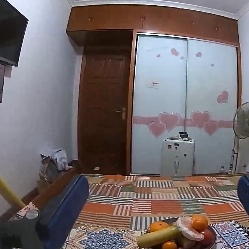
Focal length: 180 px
Compare the depth of the brown plate @ 209,248 and the surface at 29,182; which is closer to the camera?
the brown plate @ 209,248

Please report the distance between the lens and the surface at 86,111. (in feet)
~9.9 ft

How far off is the peeled citrus @ 188,229 from whoever took this picture? (in feet)
~1.2 ft

Does the yellow-green banana @ 159,236 appear closer to the camera than the fan @ 246,119 in this picture?
yep

